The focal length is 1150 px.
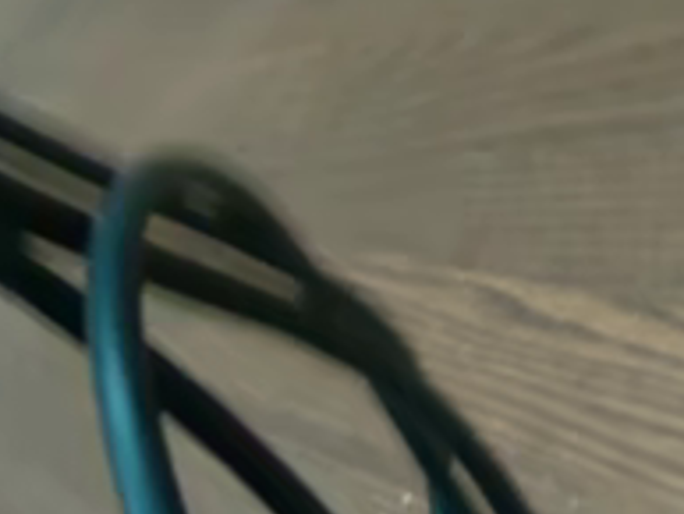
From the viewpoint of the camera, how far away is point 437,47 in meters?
0.54

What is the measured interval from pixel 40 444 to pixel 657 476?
337 mm

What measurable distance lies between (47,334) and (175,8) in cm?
28.9

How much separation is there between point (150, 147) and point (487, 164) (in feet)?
0.94

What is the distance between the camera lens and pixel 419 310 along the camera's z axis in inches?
16.65

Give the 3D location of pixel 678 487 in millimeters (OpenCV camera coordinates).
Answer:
(91, 62, 299)

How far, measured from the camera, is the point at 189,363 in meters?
0.51

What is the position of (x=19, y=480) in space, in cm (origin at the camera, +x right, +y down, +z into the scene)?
(-14.8, 10.5, 54.5)

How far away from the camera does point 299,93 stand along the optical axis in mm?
602

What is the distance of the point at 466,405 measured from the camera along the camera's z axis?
0.37m

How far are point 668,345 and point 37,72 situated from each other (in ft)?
2.33

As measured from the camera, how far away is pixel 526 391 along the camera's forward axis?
0.36 metres

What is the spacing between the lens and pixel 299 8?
2.206ft

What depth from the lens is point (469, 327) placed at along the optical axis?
0.40 m

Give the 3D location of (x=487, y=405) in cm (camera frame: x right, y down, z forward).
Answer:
(4.8, 4.8, 36.8)

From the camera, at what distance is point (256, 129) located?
61.3cm
